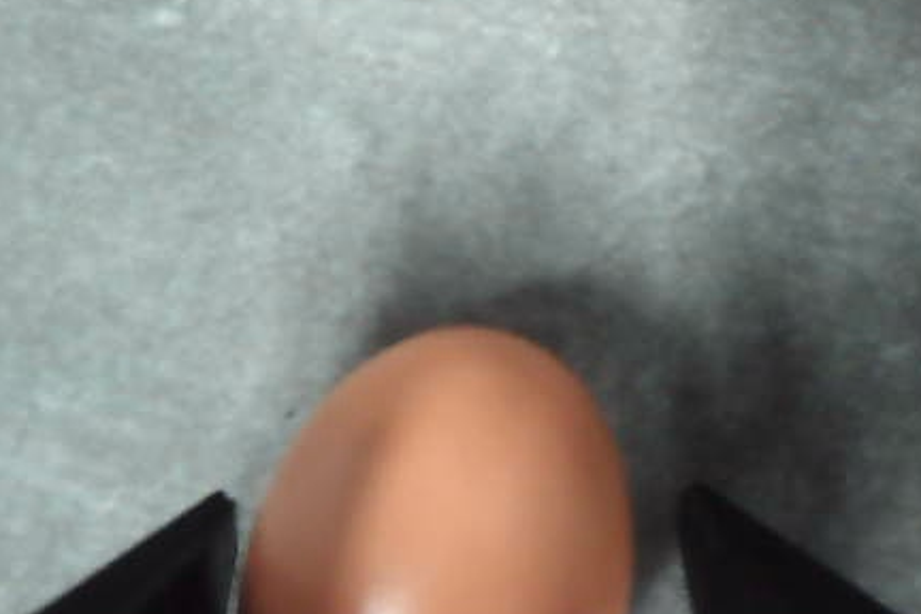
The camera is separated from the egg located at x=433, y=595 by 3.7 inches.
